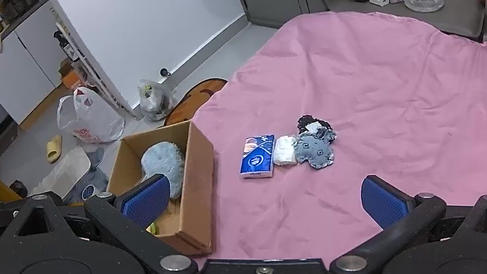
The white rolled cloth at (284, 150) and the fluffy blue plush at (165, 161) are 19.0 cm apart.
